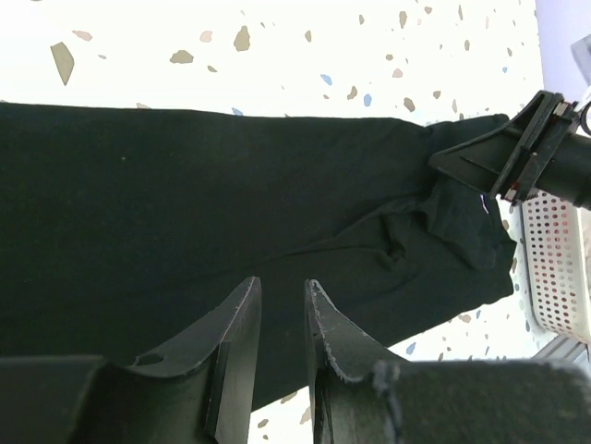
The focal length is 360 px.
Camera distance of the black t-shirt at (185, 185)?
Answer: Maybe 26.4 centimeters.
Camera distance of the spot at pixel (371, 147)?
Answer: Maybe 37.2 centimeters.
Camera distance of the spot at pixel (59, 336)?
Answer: Maybe 21.7 centimeters.
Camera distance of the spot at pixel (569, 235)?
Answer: Maybe 51.7 centimeters.
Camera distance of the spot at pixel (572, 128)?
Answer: Maybe 30.3 centimeters.
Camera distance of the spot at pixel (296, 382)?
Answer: Maybe 31.6 centimeters.
